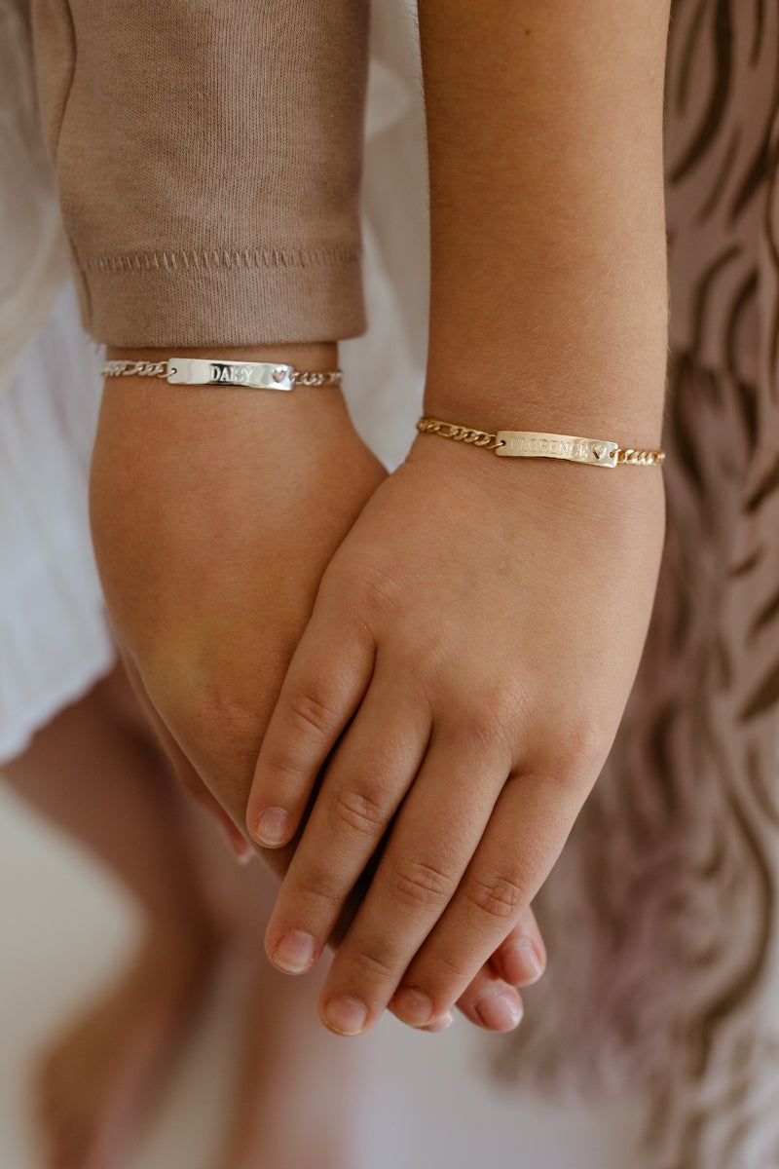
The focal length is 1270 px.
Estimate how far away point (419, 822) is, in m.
0.231
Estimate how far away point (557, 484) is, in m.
0.233
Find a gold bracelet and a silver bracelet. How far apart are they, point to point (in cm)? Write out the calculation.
Gold bracelet: pixel (543, 445), depth ≈ 23.1 cm
Silver bracelet: pixel (222, 372), depth ≈ 24.1 cm
Gap in the image plane ≈ 6.2 cm
Depth gap = 24.1 - 23.1 = 1.0 cm
Straight-line distance = √(gap in the image plane² + depth gap²) = √(6.2² + 1.0²) = 6.3 cm
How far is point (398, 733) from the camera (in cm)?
22.8
